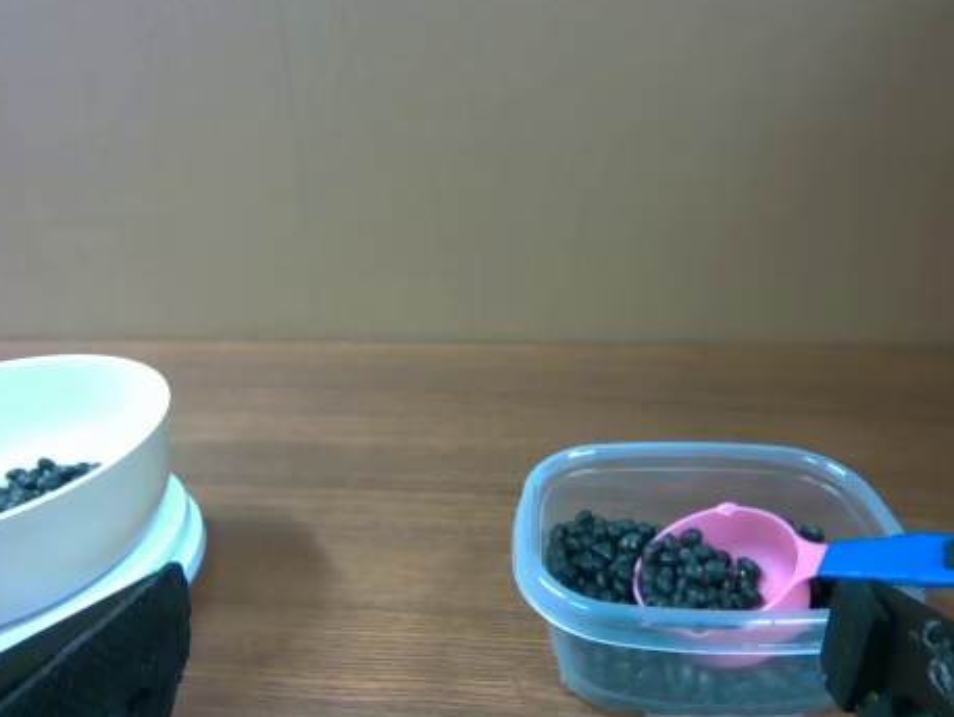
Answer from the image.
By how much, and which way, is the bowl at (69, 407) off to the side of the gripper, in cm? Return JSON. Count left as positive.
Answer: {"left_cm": 25.8}
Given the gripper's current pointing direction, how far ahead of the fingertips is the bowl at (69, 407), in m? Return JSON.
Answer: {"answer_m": 0.264}
